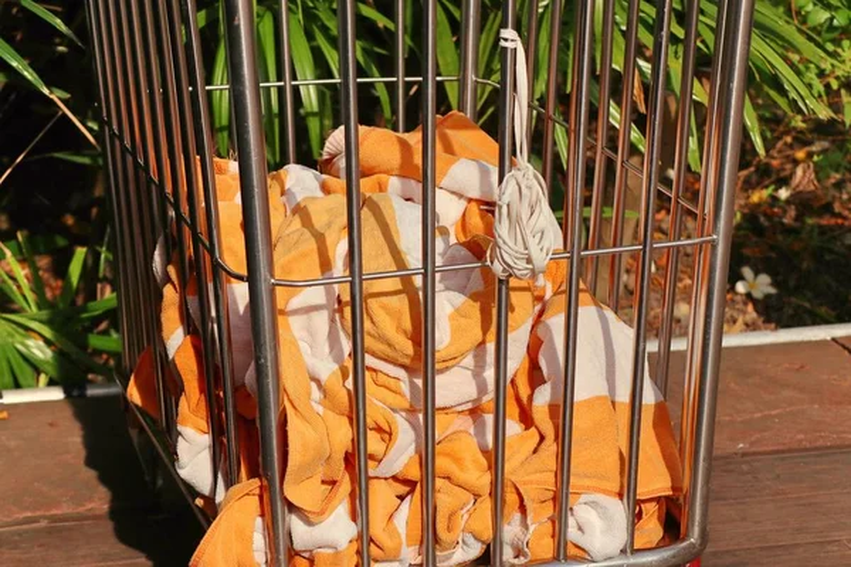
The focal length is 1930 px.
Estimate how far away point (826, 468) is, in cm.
285.8
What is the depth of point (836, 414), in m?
3.025
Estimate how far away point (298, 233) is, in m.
2.198
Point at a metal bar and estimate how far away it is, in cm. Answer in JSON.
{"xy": [473, 267], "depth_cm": 212.9}
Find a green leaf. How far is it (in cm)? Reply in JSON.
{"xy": [268, 77], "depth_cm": 305.9}
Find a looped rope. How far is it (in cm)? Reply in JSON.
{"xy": [522, 194], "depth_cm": 204.5}
